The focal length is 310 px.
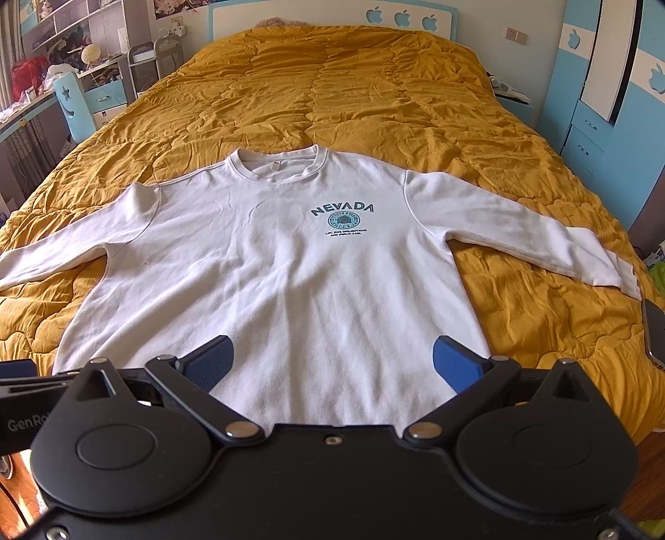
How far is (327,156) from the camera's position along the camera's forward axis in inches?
22.84

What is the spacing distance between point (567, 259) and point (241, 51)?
5.173ft

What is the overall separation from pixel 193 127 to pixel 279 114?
24.7 centimetres

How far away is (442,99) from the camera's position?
3.062 ft

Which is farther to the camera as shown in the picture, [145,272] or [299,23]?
[299,23]

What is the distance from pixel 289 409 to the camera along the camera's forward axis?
242 mm

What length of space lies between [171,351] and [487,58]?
220.6cm

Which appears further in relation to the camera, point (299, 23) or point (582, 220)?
point (299, 23)

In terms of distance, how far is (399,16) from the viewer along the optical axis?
4.408ft

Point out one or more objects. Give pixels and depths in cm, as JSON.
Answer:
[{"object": "mustard quilt", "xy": [353, 91], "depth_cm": 98.8}]

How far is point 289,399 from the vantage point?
0.25m

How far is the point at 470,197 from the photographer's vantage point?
49.8cm

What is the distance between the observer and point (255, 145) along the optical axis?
621mm

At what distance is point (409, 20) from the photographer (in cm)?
135.3

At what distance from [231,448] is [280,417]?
0.21 metres

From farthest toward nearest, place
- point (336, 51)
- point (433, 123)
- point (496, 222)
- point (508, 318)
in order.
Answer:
point (336, 51) → point (433, 123) → point (496, 222) → point (508, 318)

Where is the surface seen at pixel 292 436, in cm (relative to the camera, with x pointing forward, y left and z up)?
(5.6, 0.9, -3.4)

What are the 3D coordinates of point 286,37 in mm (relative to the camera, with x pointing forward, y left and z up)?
(1240, 247, 1179)
